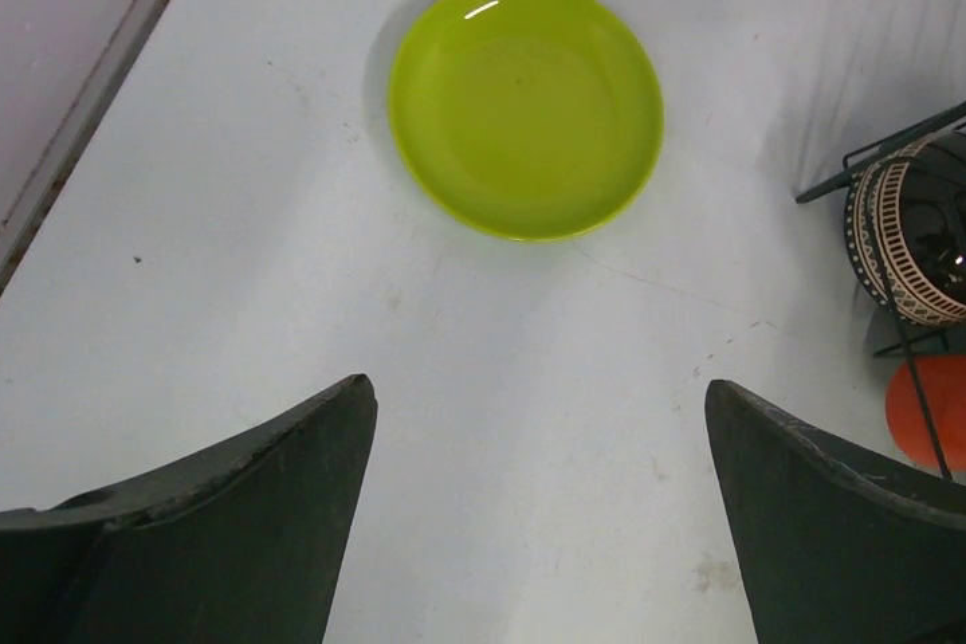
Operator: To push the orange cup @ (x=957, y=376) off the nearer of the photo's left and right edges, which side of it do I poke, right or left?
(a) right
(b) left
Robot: b
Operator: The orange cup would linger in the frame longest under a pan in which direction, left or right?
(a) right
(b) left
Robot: a
